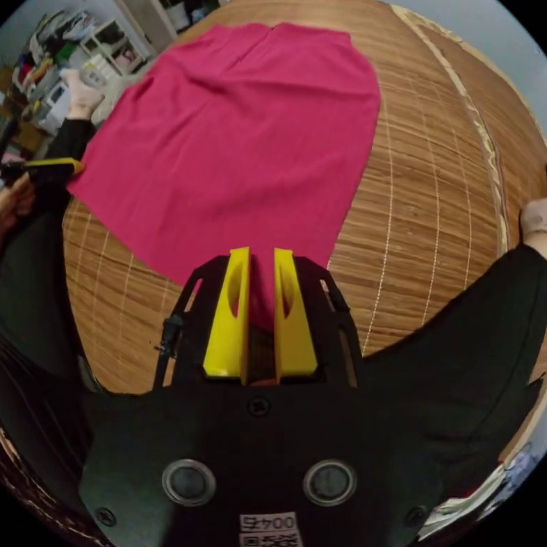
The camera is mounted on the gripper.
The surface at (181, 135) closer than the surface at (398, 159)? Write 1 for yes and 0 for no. 0
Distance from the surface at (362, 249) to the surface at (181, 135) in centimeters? about 31.1 cm
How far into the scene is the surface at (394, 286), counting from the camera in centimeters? about 20.3 cm
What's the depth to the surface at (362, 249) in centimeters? about 20.7 cm
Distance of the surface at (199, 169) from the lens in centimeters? about 22.6 cm
